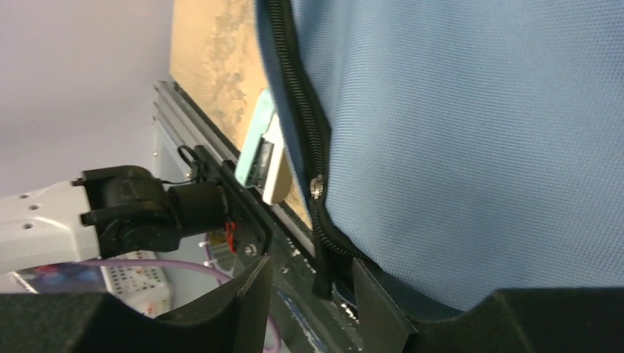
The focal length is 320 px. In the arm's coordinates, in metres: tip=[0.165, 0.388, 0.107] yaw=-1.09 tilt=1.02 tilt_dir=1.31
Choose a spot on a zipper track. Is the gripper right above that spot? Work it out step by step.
Zipper track: at (298, 95)
Where the gripper would land: (326, 255)
Offset right in the image: about -0.019 m
Offset up in the image: about 0.076 m
Image right, in the arm's axes = (cos(yaw), sin(yaw)) = (cos(-1.09), sin(-1.09)) = (0.462, -0.887)
Image up, in the arm's axes = (-sin(yaw), cos(yaw)) = (0.887, 0.462)
Move = offset right * image right + offset up * image up = -0.019 * (0.462, -0.887) + 0.076 * (0.887, 0.462) = (0.059, 0.052) m
Goal = tip + move = (0.165, 0.388) + (0.059, 0.052) = (0.224, 0.440) m
Distance to move = sqrt(0.059^2 + 0.052^2) = 0.079 m
Lined up (within 0.02 m)? 0.079 >= 0.02, so no
